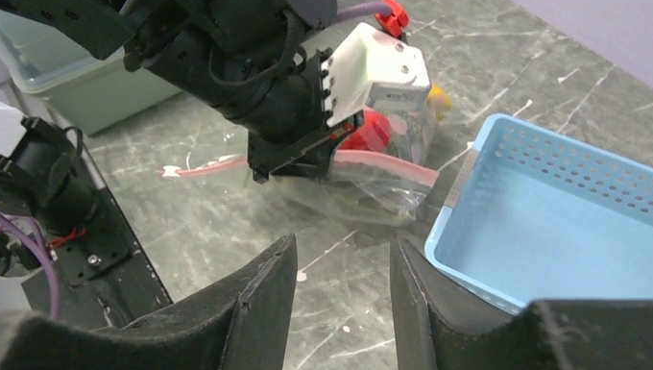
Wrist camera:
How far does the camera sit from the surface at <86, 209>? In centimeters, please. Somewhere near 51.8 centimeters.
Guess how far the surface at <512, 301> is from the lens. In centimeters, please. Approximately 36.1 centimeters.
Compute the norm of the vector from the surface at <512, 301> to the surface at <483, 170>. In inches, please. It's about 8.4 inches.
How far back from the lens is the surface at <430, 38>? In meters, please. It's 0.674 meters away.
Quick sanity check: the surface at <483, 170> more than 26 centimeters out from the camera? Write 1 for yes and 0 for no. 1
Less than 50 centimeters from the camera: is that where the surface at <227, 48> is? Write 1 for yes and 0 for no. 1
